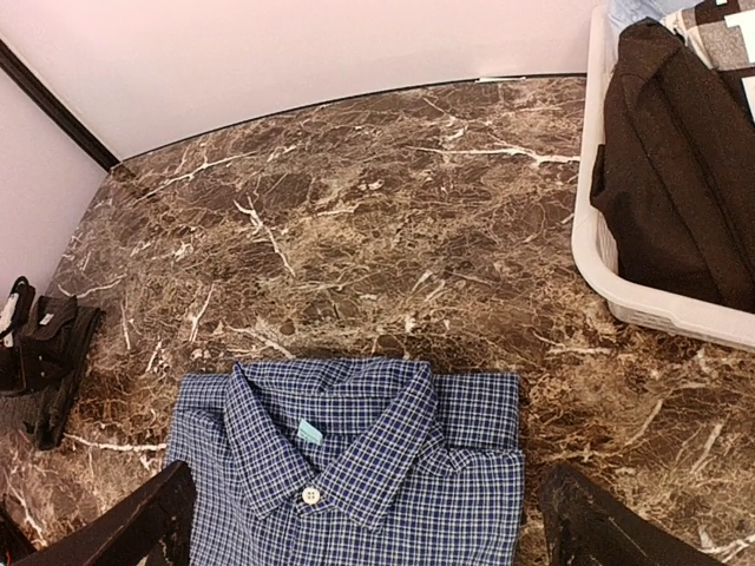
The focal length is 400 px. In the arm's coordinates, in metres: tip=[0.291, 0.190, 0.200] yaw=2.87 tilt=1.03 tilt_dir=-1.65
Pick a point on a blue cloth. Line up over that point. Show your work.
Blue cloth: pixel (415, 472)
Where the gripper would land: (452, 496)
Error right in the image ≈ -0.024 m
Error up in the image ≈ 0.017 m
Image right, in the arm's axes = (cos(yaw), sin(yaw)) = (cos(2.87), sin(2.87)) = (-0.963, 0.268)
Image up, in the arm's axes = (-sin(yaw), cos(yaw)) = (-0.268, -0.963)
Move = error right * image right + error up * image up = -0.024 * (-0.963, 0.268) + 0.017 * (-0.268, -0.963) = (0.019, -0.023) m
Goal = tip + move = (0.291, 0.190) + (0.019, -0.023) = (0.310, 0.167) m
Distance to move = sqrt(0.019^2 + (-0.023)^2) = 0.030 m
Lined up before the move (within 0.02 m)? 0.030 >= 0.02, so no
